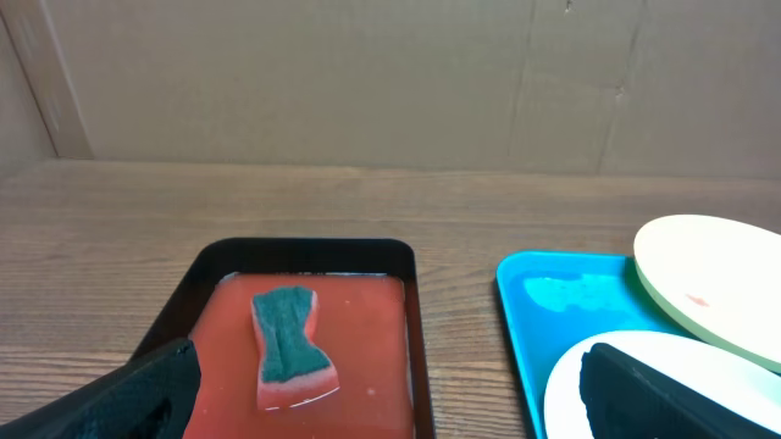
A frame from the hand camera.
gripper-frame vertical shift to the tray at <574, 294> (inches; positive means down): 5.8
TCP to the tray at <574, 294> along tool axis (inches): 8.9
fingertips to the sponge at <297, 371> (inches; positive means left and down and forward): 2.4, 5.0, 4.5
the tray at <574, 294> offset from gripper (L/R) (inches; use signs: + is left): -6.6
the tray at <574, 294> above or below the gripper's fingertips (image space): above
